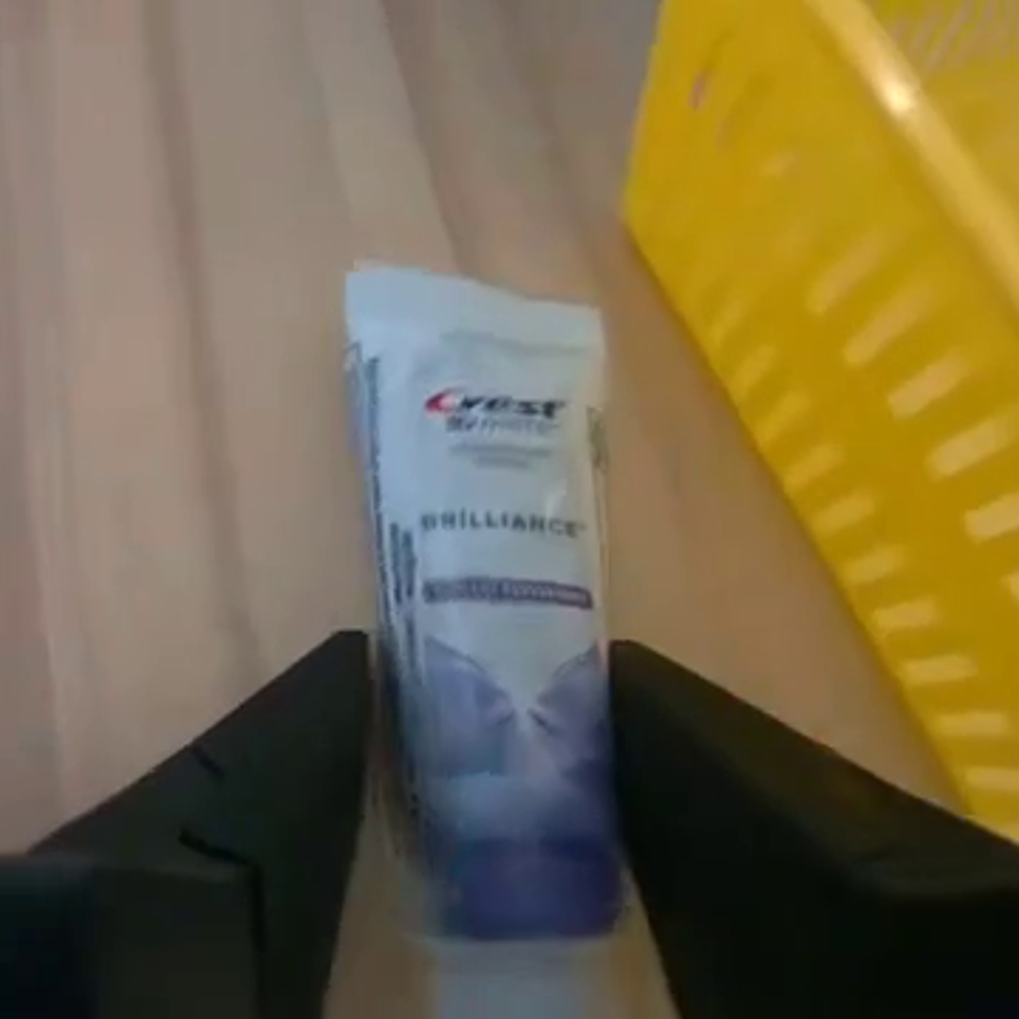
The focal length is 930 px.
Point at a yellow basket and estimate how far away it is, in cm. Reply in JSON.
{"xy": [977, 199], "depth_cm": 7.3}
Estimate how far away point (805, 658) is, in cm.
11.8
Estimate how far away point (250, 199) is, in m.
0.125
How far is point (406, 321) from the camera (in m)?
0.105
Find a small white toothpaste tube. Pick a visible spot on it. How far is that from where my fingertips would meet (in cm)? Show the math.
Where the fingertips would meet: at (502, 672), depth: about 10.9 cm
Small white toothpaste tube: at (474, 363), depth: about 10.2 cm
Forward = object depth - fingertip depth = 10.2 - 10.9 = -0.7 cm
Right of the fingertips: about -0.4 cm
Down from the fingertips: about -3.5 cm
Straight-line distance = sqrt(forward^2 + right^2 + down^2) = sqrt((-0.7)^2 + (-0.4)^2 + (-3.5)^2) = 3.6 cm
